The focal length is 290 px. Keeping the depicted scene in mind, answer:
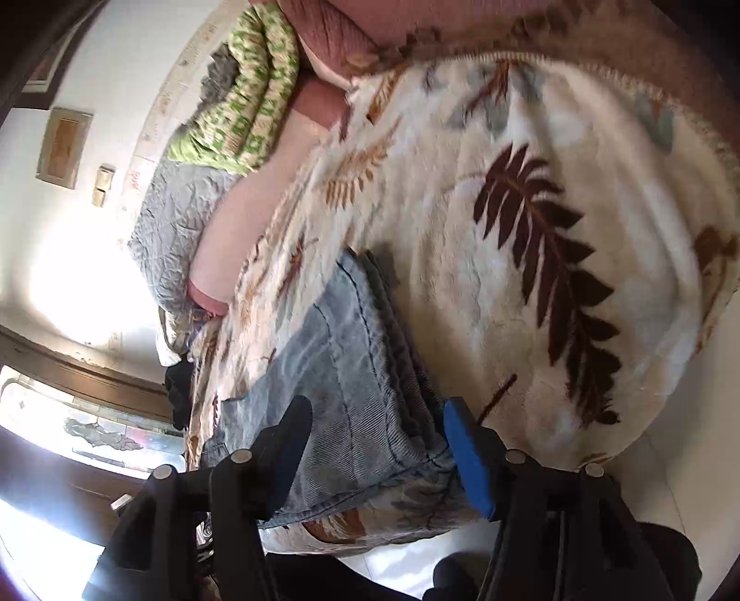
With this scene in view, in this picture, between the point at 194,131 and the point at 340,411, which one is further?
the point at 194,131

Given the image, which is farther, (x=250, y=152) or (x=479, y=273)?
(x=250, y=152)

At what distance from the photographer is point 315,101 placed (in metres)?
0.513

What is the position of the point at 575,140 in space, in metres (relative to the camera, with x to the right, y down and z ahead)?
(0.112, -0.104, 0.102)

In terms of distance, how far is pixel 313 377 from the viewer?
232 millimetres

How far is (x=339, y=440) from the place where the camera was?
0.187 m

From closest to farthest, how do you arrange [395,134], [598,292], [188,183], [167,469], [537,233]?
1. [167,469]
2. [598,292]
3. [537,233]
4. [395,134]
5. [188,183]

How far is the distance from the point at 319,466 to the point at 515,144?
266 millimetres

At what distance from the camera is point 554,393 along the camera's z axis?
4.11 inches

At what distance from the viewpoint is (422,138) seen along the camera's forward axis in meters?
0.229

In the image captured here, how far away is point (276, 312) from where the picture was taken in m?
0.403

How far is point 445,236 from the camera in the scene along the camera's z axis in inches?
6.83

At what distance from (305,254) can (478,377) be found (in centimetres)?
29.9

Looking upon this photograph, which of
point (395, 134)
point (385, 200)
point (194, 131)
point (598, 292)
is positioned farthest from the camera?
point (194, 131)

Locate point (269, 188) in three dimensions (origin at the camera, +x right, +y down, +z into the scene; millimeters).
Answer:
(-269, -352, 630)

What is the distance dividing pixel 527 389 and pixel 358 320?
0.120 metres

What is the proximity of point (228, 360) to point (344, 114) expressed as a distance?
0.611m

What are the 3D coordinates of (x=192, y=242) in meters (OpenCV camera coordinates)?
(-0.541, -0.246, 0.687)

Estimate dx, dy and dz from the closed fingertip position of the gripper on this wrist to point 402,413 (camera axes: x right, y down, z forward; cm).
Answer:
(1.4, 1.1, 1.6)

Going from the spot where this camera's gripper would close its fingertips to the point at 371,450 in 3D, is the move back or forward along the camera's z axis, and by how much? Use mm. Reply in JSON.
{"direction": "forward", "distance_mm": 26}

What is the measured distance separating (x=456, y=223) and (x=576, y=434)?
139 millimetres

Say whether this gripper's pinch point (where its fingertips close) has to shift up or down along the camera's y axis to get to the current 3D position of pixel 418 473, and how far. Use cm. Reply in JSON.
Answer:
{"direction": "down", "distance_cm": 4.7}

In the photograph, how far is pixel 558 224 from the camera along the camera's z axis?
0.112 m

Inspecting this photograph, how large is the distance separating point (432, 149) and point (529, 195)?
125 millimetres

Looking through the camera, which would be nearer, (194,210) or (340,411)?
(340,411)

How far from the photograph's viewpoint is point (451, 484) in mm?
143

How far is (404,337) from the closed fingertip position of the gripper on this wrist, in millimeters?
55
